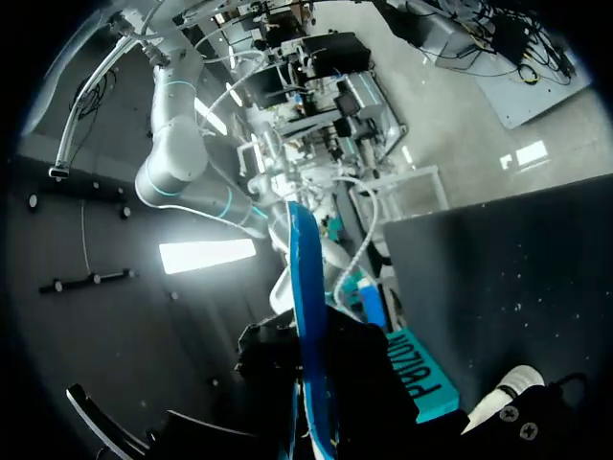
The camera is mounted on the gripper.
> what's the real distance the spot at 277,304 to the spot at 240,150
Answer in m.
2.118 m
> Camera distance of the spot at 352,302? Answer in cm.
199.7 cm
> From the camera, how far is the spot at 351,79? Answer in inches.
57.6 in
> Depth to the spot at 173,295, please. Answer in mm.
2338 mm
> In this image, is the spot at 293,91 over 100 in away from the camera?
no
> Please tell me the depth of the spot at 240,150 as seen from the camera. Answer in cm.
201.3 cm
